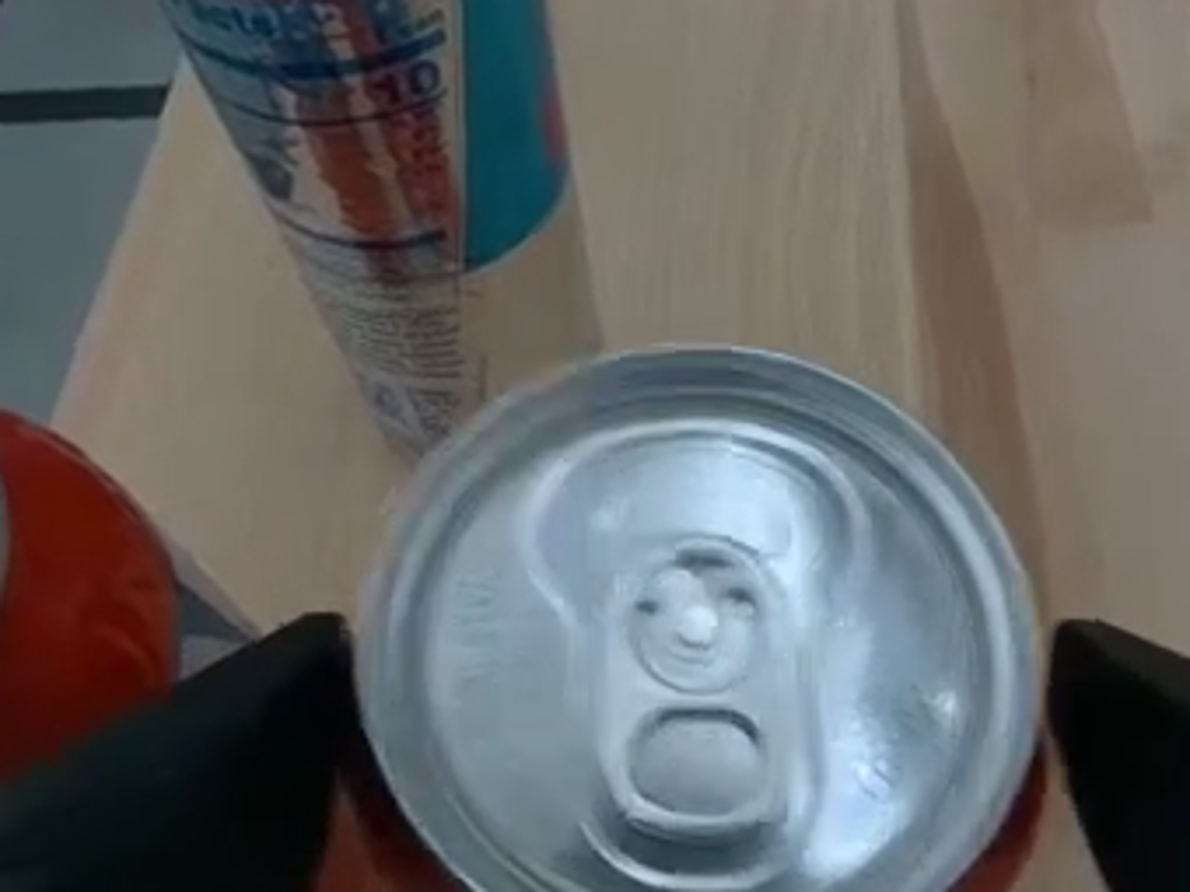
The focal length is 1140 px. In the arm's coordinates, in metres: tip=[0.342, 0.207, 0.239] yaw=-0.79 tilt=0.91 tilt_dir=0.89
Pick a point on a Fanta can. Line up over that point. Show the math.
Fanta can: at (694, 715)
Spot straight below the gripper: (731, 681)
Offset right in the picture: about -0.003 m
Offset up in the picture: about -0.008 m
Picture right, in the arm's axes = (cos(yaw), sin(yaw)) = (cos(-0.79), sin(-0.79)) = (0.704, -0.710)
Picture up, in the arm's axes = (-sin(yaw), cos(yaw)) = (0.710, 0.704)
Move = offset right * picture right + offset up * picture up = -0.003 * (0.704, -0.710) + (-0.008) * (0.710, 0.704) = (-0.008, -0.004) m
New position = tip + move = (0.342, 0.207) + (-0.008, -0.004) = (0.334, 0.203) m
Distance to move = sqrt((-0.008)^2 + (-0.004)^2) = 0.009 m
Lined up to begin with (within 0.02 m)? 0.009 < 0.02, so yes
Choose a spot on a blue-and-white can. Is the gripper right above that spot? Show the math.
Blue-and-white can: at (341, 54)
Spot straight below the gripper: (731, 681)
Offset right in the picture: about -0.046 m
Offset up in the picture: about 0.082 m
Picture right, in the arm's axes = (cos(yaw), sin(yaw)) = (cos(-0.79), sin(-0.79)) = (0.704, -0.710)
Picture up, in the arm's axes = (-sin(yaw), cos(yaw)) = (0.710, 0.704)
Move = offset right * picture right + offset up * picture up = -0.046 * (0.704, -0.710) + 0.082 * (0.710, 0.704) = (0.026, 0.090) m
New position = tip + move = (0.342, 0.207) + (0.026, 0.090) = (0.368, 0.297) m
Distance to move = sqrt(0.026^2 + 0.090^2) = 0.094 m
Lined up (within 0.02 m)? 0.094 >= 0.02, so no
